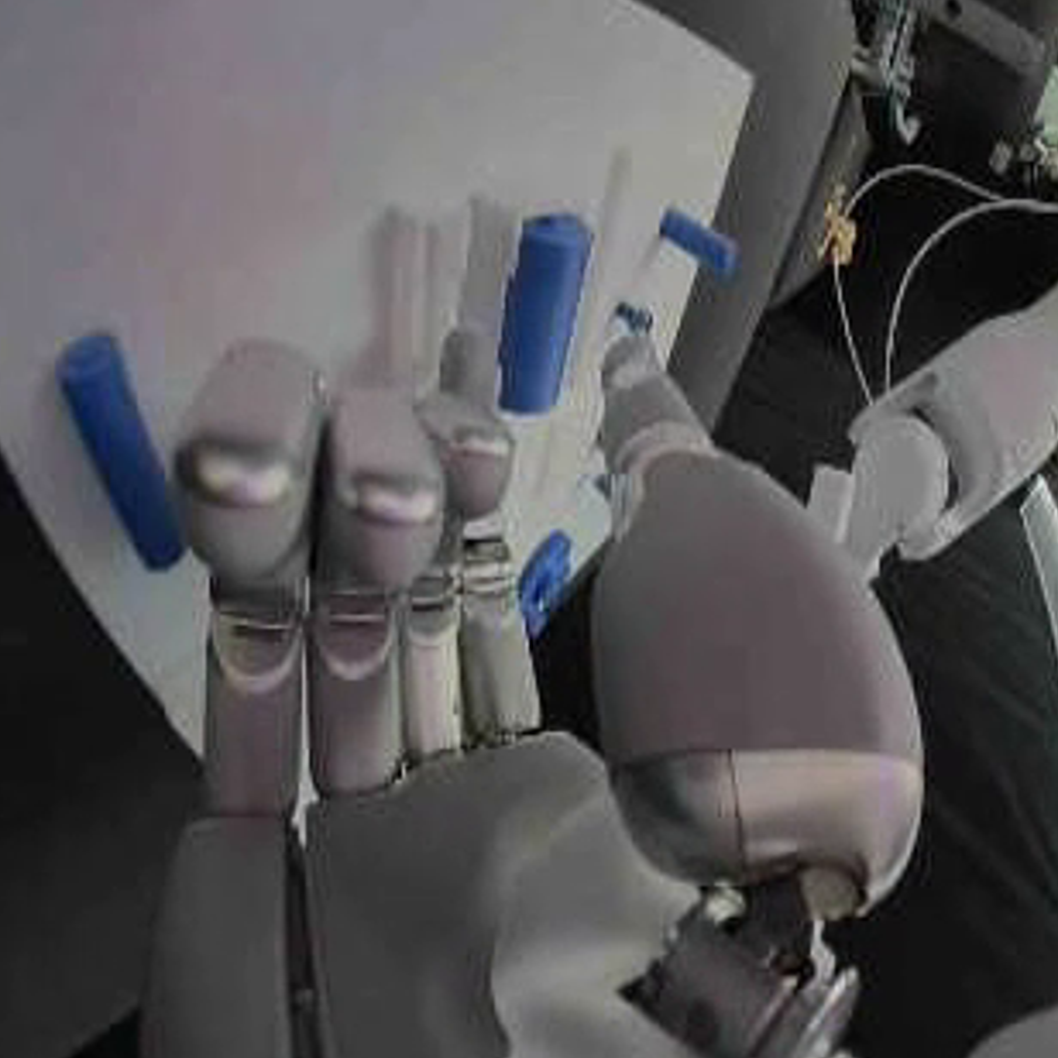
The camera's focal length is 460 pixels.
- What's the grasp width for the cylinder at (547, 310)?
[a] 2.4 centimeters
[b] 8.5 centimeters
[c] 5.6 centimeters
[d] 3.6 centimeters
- [a] 2.4 centimeters
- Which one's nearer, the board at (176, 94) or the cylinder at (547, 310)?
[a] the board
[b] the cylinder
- [a] the board
